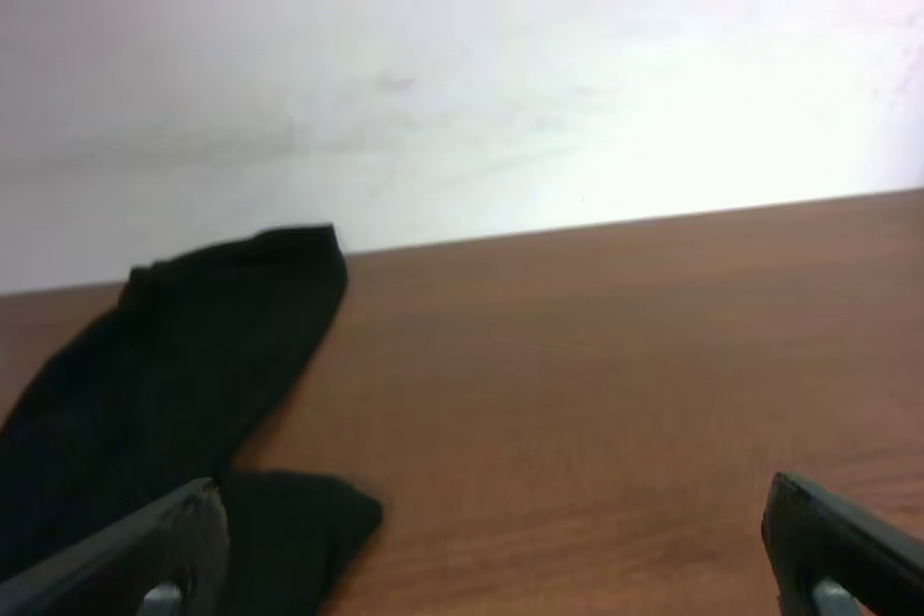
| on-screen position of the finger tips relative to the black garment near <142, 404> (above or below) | below |
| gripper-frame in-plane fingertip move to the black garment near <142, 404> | left: 25 centimetres, down: 16 centimetres |
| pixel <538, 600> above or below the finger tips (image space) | below |
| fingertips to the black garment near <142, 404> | 38 centimetres |
